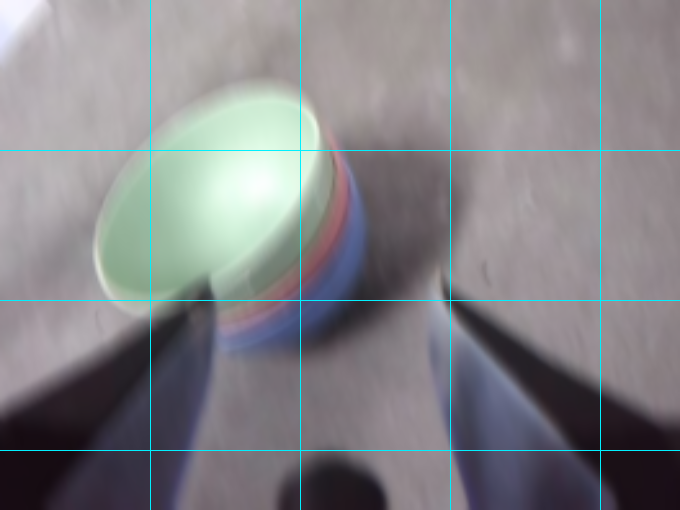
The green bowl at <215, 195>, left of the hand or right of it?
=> left
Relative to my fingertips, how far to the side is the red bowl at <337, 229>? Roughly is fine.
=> right 8 mm
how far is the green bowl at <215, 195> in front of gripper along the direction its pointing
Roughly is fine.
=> 278 mm
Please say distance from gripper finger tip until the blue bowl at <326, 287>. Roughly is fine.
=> 208 mm
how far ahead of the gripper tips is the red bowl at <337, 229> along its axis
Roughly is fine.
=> 186 mm
